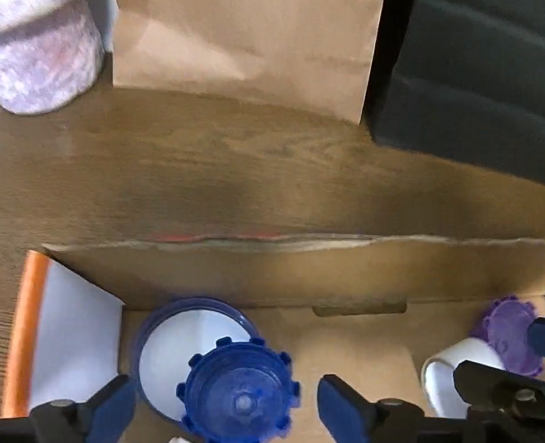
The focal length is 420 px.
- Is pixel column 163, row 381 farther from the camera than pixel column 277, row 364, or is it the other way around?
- pixel column 163, row 381
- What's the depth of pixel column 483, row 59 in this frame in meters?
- 0.243 m
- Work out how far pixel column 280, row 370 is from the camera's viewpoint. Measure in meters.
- 0.148 m
